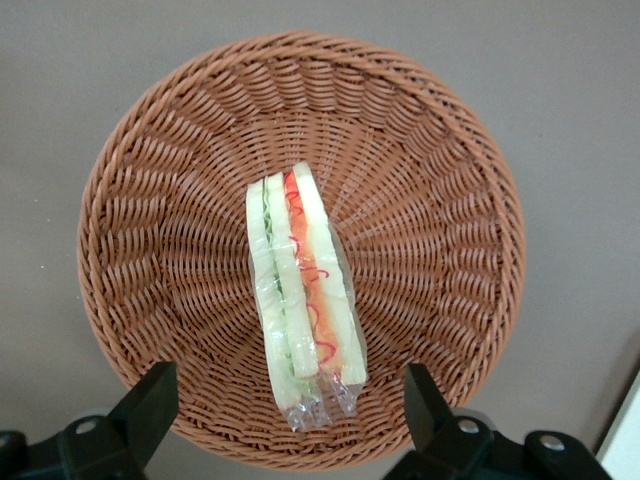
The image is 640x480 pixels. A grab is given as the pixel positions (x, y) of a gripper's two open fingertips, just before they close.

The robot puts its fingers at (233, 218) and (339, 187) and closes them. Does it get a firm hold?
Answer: No

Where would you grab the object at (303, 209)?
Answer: [[254, 335], [358, 283]]

